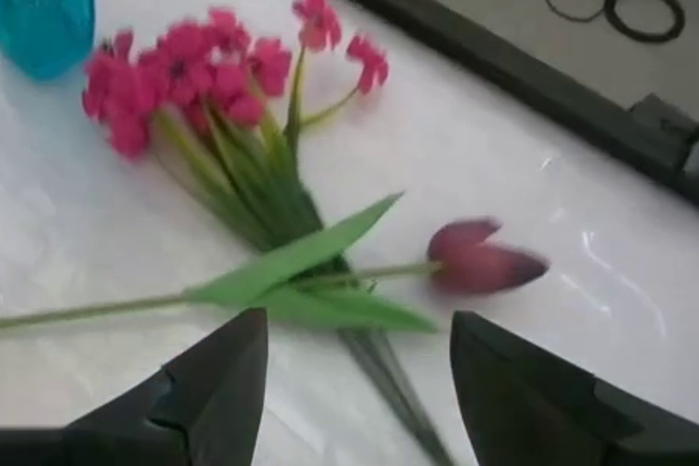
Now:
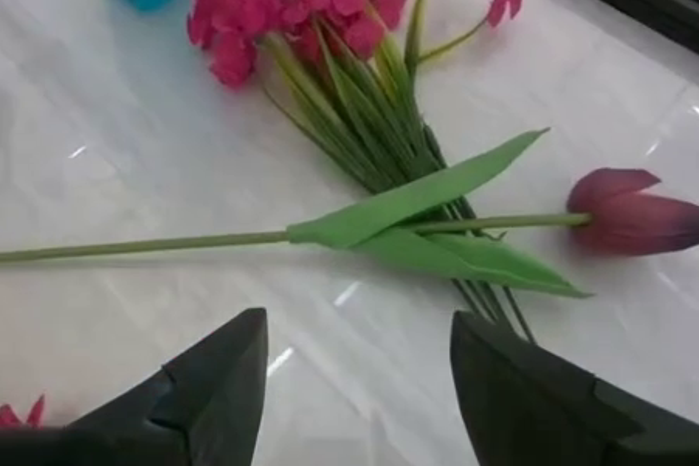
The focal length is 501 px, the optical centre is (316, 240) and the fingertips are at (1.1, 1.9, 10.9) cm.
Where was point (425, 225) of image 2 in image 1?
[307, 281]
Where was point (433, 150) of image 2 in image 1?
[312, 212]
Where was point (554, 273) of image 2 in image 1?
[417, 316]
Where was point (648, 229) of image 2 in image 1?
[488, 274]
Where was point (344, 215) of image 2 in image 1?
[234, 277]
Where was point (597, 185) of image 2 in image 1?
[448, 237]
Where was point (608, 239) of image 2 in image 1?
[460, 281]
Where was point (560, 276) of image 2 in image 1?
[422, 318]
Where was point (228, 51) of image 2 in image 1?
[123, 127]
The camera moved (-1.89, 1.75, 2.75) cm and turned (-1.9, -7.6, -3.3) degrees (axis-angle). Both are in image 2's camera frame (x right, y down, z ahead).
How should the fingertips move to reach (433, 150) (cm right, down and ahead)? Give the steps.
In image 1: (312, 212)
Lens distortion: small
Corrected for the turn = (312, 212) rotated by (1.9, 7.6, 3.3) degrees = (381, 197)
Disparity in x = 381 - 433 = -52 px
Pixels from centre = 381 - 316 = 65 px
Depth = (focal length * move right - pixels from centre * move ahead) / disparity = (501 * (-1.89) - 65 * 2.75) / (-52) = (-946.89 - 178.75) / (-52) = -1125.64 / (-52) = 21.6 cm
Right of the camera = (x - centre x) * depth / focal length = (433 - 316) * 21.6 / 501 = 5.0 cm
Down from the camera = (y - centre y) * depth / focal length = (150 - 240) * 21.6 / 501 = -3.9 cm
Offset = (right, down, depth) - fingertips = (5.0, -3.9, 21.6) - (1.1, 1.9, 10.9) = (3.9, -5.8, 10.7) cm
Between the fingers? no
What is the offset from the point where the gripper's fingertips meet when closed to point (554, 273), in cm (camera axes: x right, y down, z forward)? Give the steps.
In image 1: (417, 316)
Lens distortion: small
Corrected for the turn = (417, 316) rotated by (1.9, 7.6, 3.3) degrees = (483, 309)
Disparity in x = 483 - 554 = -71 px
Pixels from centre = 483 - 316 = 167 px
Depth = (focal length * move right - pixels from centre * move ahead) / disparity = (501 * (-1.89) - 167 * 2.75) / (-71) = (-946.89 - 459.25) / (-71) = -1406.14 / (-71) = 19.8 cm
Right of the camera = (x - centre x) * depth / focal length = (554 - 316) * 19.8 / 501 = 9.4 cm
Down from the camera = (y - centre y) * depth / focal length = (273 - 240) * 19.8 / 501 = 1.3 cm
Offset = (right, down, depth) - fingertips = (9.4, 1.3, 19.8) - (1.1, 1.9, 10.9) = (8.3, -0.6, 8.9) cm
Between the fingers? no
